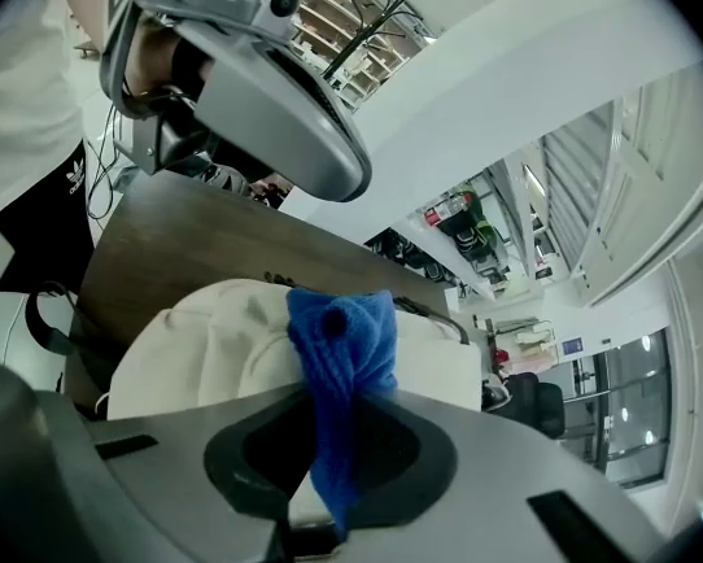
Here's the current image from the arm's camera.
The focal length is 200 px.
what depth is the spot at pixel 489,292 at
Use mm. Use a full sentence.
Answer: The spot at pixel 489,292 lies at roughly 1709 mm from the camera.
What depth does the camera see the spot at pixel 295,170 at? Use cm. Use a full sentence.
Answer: From where the picture was taken, the spot at pixel 295,170 is about 7.3 cm away.
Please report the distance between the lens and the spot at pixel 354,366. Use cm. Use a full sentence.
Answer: From the viewpoint of this photo, the spot at pixel 354,366 is 9.0 cm away.
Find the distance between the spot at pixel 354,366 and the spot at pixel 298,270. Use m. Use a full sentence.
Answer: As the crow flies, the spot at pixel 354,366 to the spot at pixel 298,270 is 0.238 m.
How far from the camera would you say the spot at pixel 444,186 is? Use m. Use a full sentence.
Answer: The estimated depth of the spot at pixel 444,186 from the camera is 0.426 m.
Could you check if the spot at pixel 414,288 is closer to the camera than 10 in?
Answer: no
